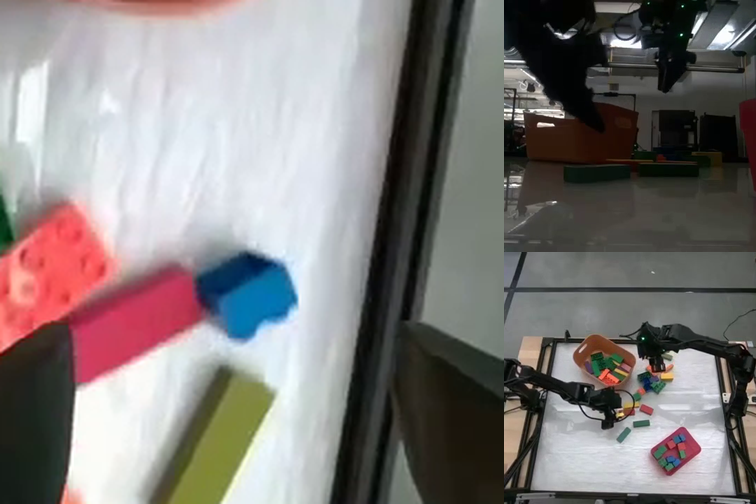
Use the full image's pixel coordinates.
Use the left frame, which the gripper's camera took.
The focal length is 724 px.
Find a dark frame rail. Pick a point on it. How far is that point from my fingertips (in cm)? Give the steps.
Where the fingertips would meet: at (223, 363), depth ~ 10.9 cm
Dark frame rail: at (412, 175), depth ~ 31.9 cm
Ahead = object depth - fingertip depth = 31.9 - 10.9 = 21.0 cm
Right of the fingertips ~ 10.4 cm
Down from the fingertips ~ -4.7 cm
Straight-line distance = sqrt(ahead**2 + right**2 + down**2) = sqrt(21.0**2 + 10.4**2 + (-4.7)**2) = 23.9 cm
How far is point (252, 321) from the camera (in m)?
0.283
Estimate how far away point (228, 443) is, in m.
0.307
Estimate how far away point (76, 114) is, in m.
0.276
